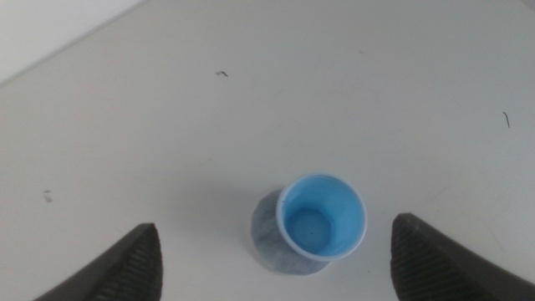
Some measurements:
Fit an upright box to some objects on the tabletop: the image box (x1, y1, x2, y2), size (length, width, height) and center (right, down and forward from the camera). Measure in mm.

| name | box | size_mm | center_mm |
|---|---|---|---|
| blue cup | [276, 174, 367, 262] | [78, 68, 59] | [51, 67, 363] |

